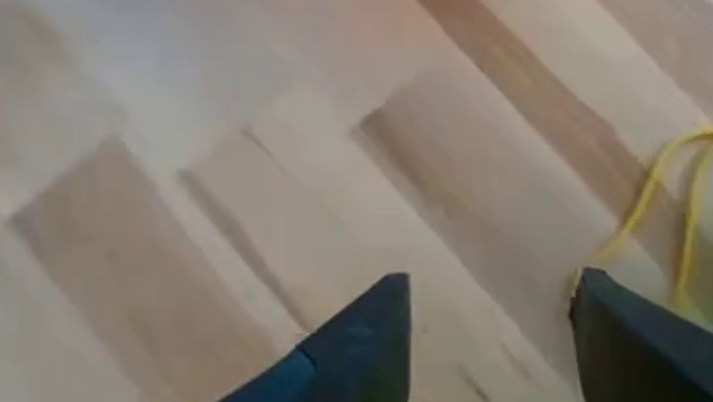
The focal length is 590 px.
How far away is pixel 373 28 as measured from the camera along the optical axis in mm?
183

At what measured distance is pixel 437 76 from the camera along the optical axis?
0.586ft

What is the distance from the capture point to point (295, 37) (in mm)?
185

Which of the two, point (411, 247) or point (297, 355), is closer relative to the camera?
point (297, 355)

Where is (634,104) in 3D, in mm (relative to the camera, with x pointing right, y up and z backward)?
(86, 30, -172)

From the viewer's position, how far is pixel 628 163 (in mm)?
169

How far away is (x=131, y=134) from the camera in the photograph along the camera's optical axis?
0.606 feet

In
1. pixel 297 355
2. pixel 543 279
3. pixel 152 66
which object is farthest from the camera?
pixel 152 66

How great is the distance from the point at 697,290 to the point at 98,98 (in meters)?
0.187

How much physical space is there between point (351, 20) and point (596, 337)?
13.0 centimetres

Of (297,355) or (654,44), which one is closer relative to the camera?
(297,355)

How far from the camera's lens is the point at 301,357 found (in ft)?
0.233

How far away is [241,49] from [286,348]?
90mm

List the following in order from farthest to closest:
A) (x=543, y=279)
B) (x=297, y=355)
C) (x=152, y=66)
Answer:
(x=152, y=66), (x=543, y=279), (x=297, y=355)

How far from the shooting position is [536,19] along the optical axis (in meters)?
0.179

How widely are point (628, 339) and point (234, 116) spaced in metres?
0.137

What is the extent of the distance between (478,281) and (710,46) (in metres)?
0.106

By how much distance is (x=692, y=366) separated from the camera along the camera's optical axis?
64mm

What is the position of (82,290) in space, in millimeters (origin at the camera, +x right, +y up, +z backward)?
(-76, -25, -179)

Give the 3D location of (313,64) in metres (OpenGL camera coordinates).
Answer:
(-0.012, 0.042, -0.183)

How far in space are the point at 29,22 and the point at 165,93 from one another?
47 mm

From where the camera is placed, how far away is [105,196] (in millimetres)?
182
